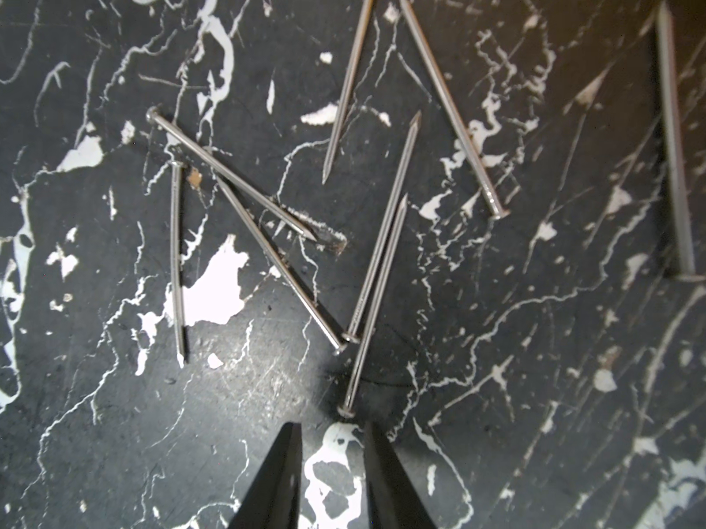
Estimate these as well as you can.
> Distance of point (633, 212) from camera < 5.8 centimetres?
no
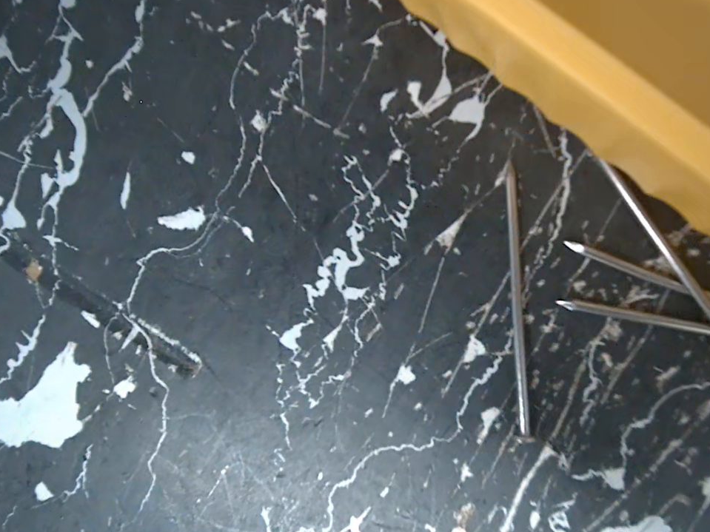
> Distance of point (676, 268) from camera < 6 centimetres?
no
